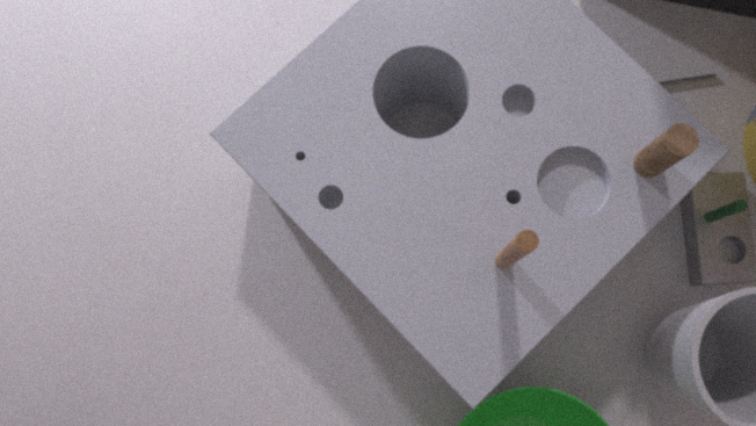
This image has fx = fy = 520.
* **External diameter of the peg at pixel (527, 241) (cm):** 0.8 cm
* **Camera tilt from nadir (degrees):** 13°
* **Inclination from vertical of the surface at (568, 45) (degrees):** 90°
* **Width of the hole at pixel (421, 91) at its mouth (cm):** 4.7 cm
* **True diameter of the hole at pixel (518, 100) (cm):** 1.6 cm
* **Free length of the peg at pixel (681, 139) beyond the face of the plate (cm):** 3.3 cm
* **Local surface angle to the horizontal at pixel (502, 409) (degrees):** 53°
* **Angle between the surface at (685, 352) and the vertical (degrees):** 7°
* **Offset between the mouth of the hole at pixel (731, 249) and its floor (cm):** 0.7 cm
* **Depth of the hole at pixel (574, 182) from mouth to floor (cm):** 0.7 cm
